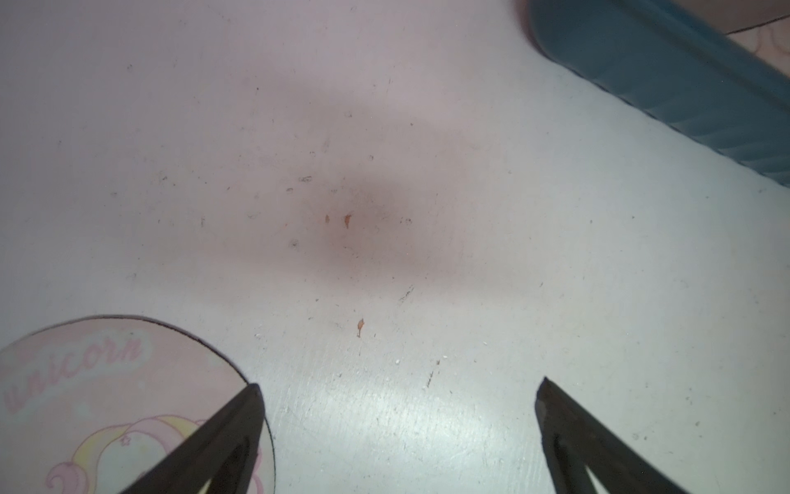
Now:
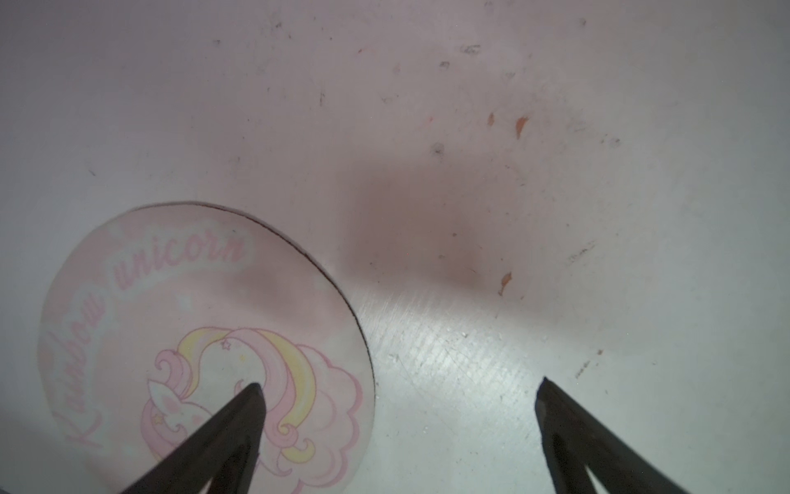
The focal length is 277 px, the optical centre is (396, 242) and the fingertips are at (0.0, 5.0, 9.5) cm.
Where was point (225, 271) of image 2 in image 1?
[124, 370]
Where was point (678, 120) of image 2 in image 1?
[441, 203]
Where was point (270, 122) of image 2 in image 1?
[161, 243]
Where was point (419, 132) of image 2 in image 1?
[279, 234]
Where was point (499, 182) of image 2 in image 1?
[341, 258]
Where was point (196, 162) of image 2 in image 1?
[94, 283]
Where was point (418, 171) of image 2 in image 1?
[282, 260]
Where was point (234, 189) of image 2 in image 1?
[131, 299]
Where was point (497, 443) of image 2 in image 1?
[383, 461]
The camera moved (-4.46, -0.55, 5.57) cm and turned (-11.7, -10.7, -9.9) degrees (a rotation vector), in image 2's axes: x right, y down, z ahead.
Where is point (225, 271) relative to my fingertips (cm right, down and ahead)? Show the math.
Same point in image 1: (124, 370)
Lens distortion: small, but non-square pixels can throw off triangulation
Depth ≈ 13.4 cm
Right of the camera = (x - centre x) * depth / focal length = (225 - 396) * 13.4 / 277 = -8.3 cm
Down from the camera = (y - centre y) * depth / focal length = (271 - 242) * 13.4 / 277 = 1.4 cm
From the fingertips = (right, down, depth) - fingertips = (-8.3, 1.4, 13.4) - (0.0, 5.0, 9.5) = (-8.3, -3.6, 3.9) cm
Would the fingertips close on that exact spot? no
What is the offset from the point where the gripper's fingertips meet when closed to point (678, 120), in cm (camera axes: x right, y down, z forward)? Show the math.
Same point in image 1: (441, 203)
Lens distortion: small
With the camera's turn undone = (441, 203) rotated by (11.7, 10.7, 9.9) degrees = (512, 153)
Parallax in x = 512 - 678 = -166 px
Pixels from centre = 512 - 396 = 116 px
Depth = (focal length * move right - pixels from centre * move ahead) / parallax = (277 * (-4.46) - 116 * 5.57) / (-166) = (-1235.42 - 646.12) / (-166) = -1881.54 / (-166) = 11.3 cm
Right of the camera ≈ 11.6 cm
Down from the camera ≈ -4.7 cm
From the fingertips = (right, down, depth) - fingertips = (11.6, -4.7, 11.3) - (0.0, 5.0, 9.5) = (11.6, -9.7, 1.8) cm
Would the fingertips close on that exact spot? no
